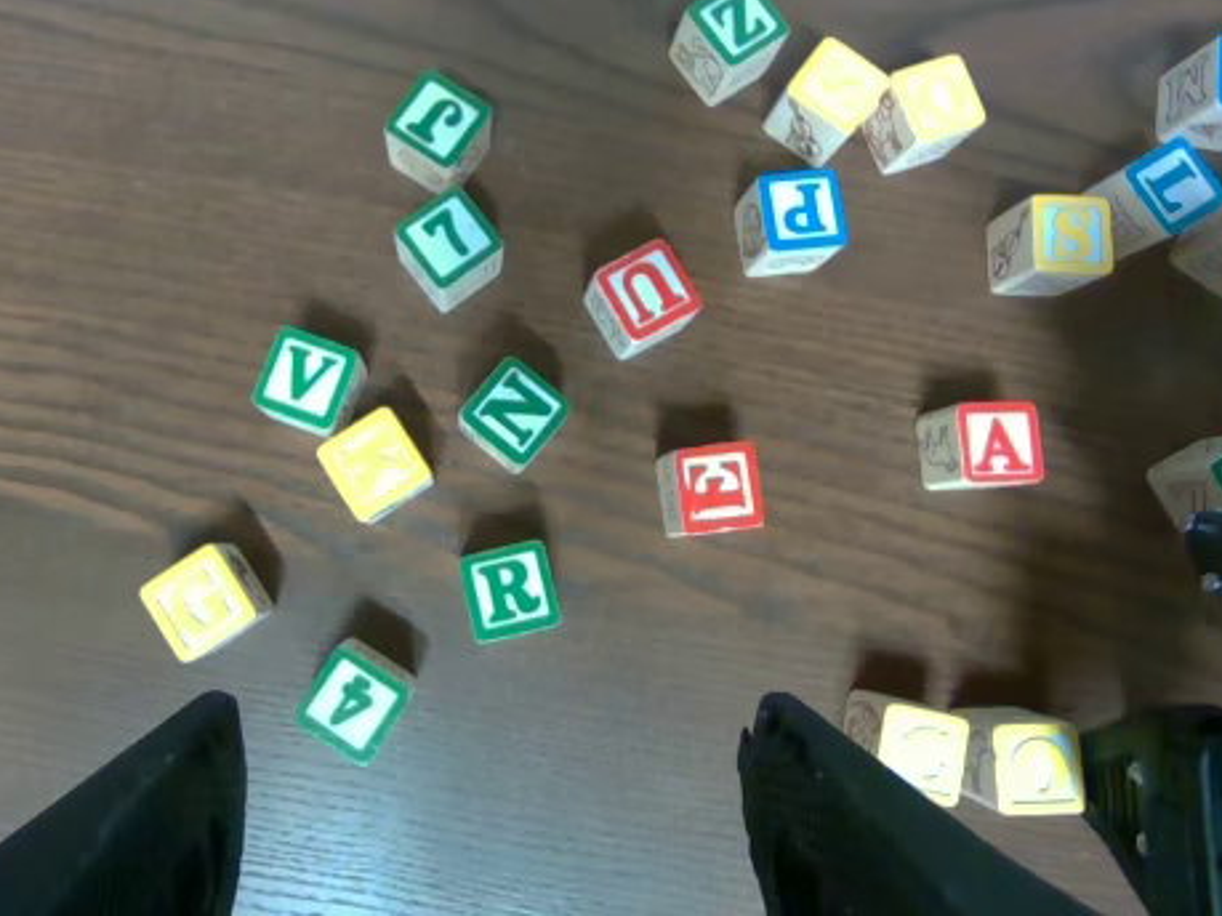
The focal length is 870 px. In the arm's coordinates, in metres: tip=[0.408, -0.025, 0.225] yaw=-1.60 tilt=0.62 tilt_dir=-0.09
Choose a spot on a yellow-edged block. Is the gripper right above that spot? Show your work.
Yellow-edged block: at (371, 461)
Going straight down, the gripper lands at: (455, 628)
Offset right in the picture: about -0.030 m
Offset up in the picture: about 0.057 m
Picture right, in the arm's axes = (cos(yaw), sin(yaw)) = (cos(-1.60), sin(-1.60)) = (-0.029, -1.000)
Picture up, in the arm's axes = (-sin(yaw), cos(yaw)) = (1.000, -0.029)
Move = offset right * picture right + offset up * picture up = -0.030 * (-0.029, -1.000) + 0.057 * (1.000, -0.029) = (0.058, 0.028) m
Goal = tip + move = (0.408, -0.025) + (0.058, 0.028) = (0.466, 0.003) m
Length of the move = sqrt(0.058^2 + 0.028^2) = 0.064 m
Lined up (within 0.02 m)? 0.064 >= 0.02, so no
